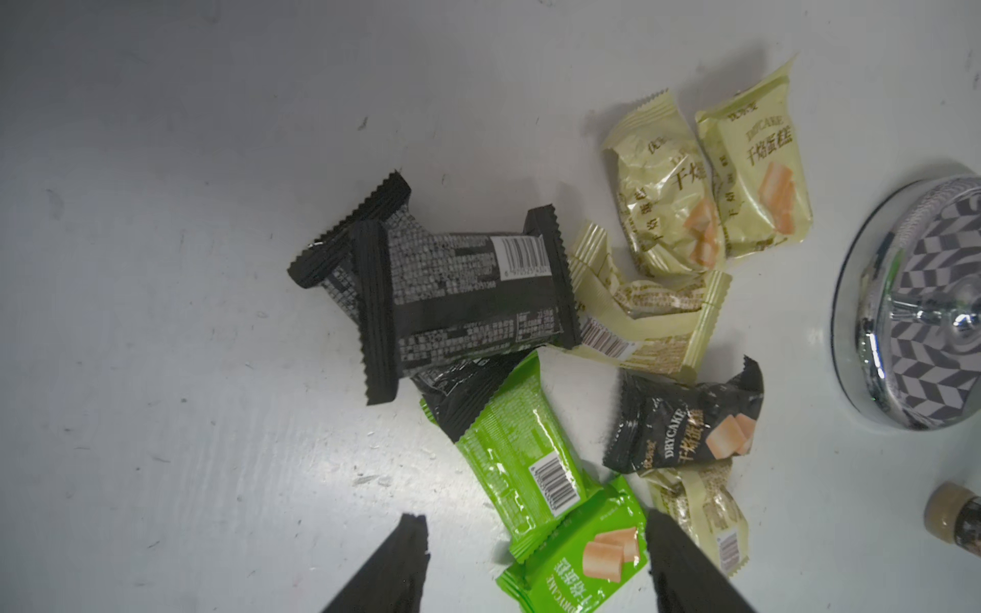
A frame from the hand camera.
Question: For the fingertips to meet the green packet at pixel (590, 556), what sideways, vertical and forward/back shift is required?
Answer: 4.2 cm to the right / 9.8 cm down / 4.7 cm forward

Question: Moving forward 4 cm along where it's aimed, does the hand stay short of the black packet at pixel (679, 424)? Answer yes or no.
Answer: yes

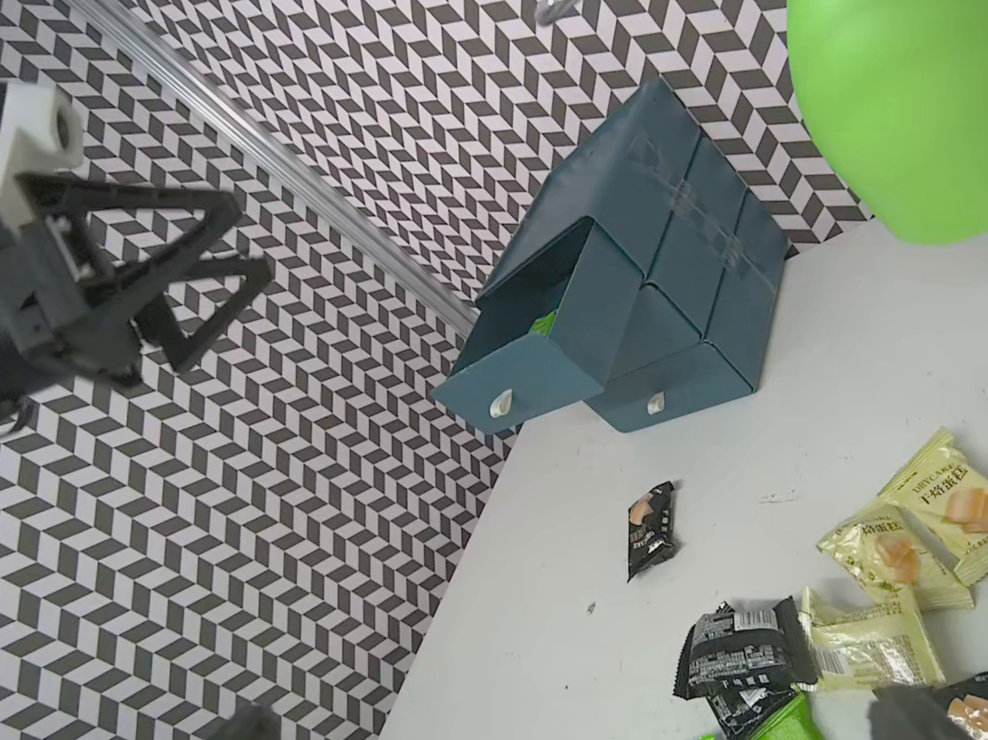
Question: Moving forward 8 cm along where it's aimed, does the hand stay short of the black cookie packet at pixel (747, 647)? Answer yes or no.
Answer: yes

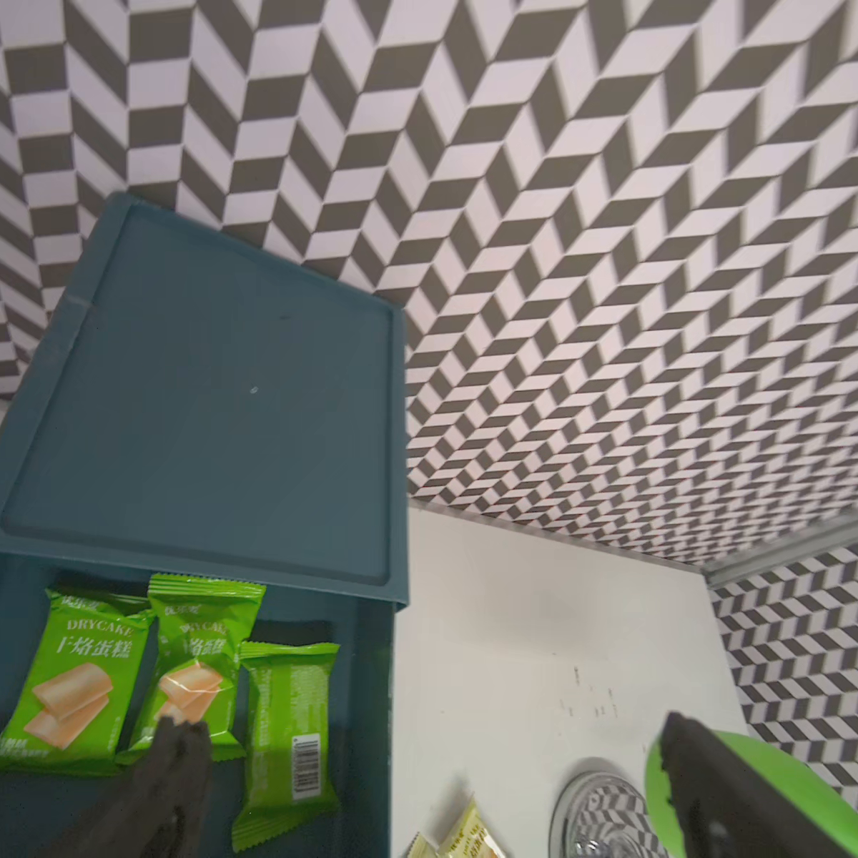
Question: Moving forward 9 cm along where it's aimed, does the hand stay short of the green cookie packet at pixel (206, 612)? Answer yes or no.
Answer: yes

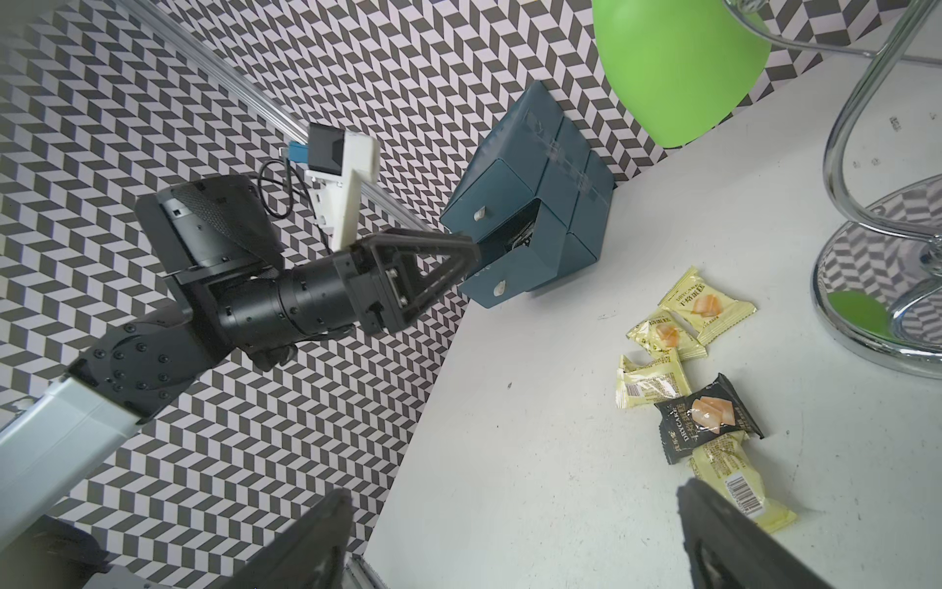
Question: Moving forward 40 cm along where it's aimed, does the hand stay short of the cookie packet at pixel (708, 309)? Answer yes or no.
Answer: no

